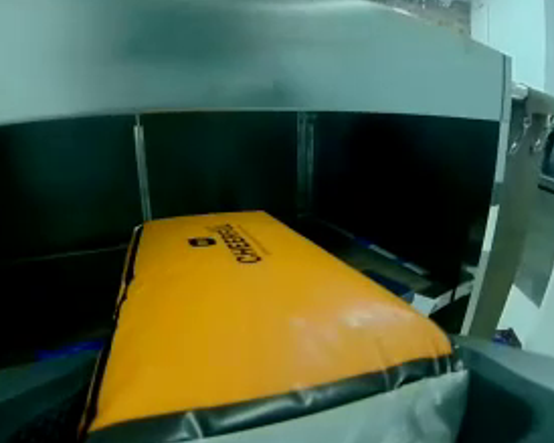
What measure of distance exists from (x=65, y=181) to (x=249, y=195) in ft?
1.203

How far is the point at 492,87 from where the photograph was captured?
26.8cm

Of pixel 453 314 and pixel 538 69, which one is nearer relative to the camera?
pixel 453 314

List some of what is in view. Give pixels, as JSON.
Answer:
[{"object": "orange package", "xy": [253, 314]}]

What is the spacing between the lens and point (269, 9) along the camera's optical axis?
0.458 ft

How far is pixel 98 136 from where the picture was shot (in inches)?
19.25

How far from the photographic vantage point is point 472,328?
50.4 centimetres

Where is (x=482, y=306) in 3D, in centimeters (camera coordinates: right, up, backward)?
(38.3, -16.3, -50.3)

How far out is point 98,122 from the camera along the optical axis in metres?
0.482

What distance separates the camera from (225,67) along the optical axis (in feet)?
0.460

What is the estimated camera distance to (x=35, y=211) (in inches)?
18.43

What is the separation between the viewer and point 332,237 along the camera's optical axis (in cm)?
58.2

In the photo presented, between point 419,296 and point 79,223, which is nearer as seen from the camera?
point 419,296

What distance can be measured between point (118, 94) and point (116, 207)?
1.568 ft

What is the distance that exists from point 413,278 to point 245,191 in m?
0.382

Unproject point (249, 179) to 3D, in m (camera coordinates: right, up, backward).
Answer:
(-0.059, 0.091, -0.650)

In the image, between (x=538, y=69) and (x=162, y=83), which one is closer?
(x=162, y=83)

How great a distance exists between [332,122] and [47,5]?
0.571m
